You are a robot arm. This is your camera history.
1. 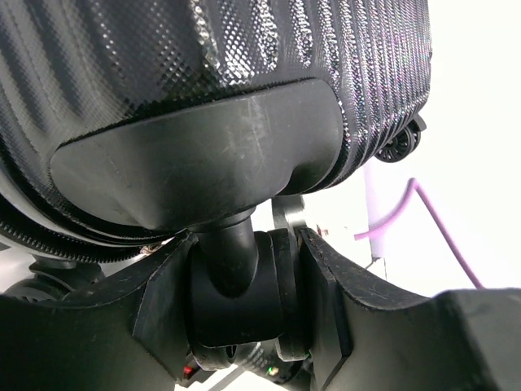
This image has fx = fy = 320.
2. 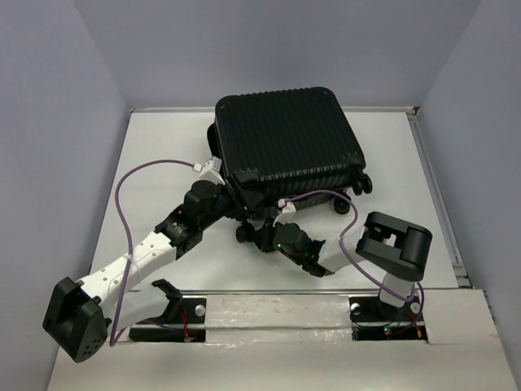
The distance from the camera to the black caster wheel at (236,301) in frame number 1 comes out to 104 mm.
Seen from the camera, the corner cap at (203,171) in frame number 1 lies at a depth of 67 mm.
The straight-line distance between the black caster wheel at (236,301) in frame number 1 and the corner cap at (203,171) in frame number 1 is 55 mm.
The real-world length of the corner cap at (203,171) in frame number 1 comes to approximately 82 mm.
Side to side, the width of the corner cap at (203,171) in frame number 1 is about 25 mm.
